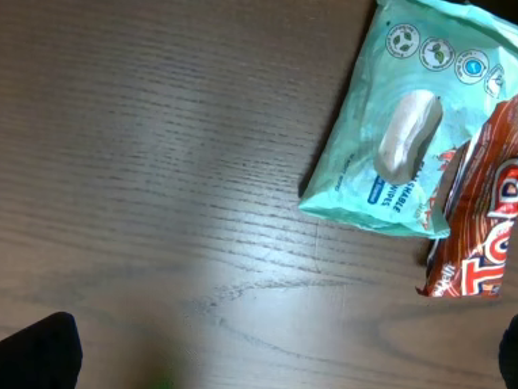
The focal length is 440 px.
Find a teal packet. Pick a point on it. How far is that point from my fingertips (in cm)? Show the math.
Where the fingertips would meet: at (284, 338), depth ≈ 9.5 cm
Teal packet: at (446, 61), depth ≈ 17.9 cm
Ahead = object depth - fingertip depth = 17.9 - 9.5 = 8.4 cm
Right of the fingertips ≈ 6.5 cm
Down from the fingertips ≈ -8.3 cm
Distance = √(ahead² + right² + down²) = √(8.4² + 6.5² + (-8.3)²) = 13.5 cm
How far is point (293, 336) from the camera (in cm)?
30.4
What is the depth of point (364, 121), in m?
0.200
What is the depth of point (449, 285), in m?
0.248
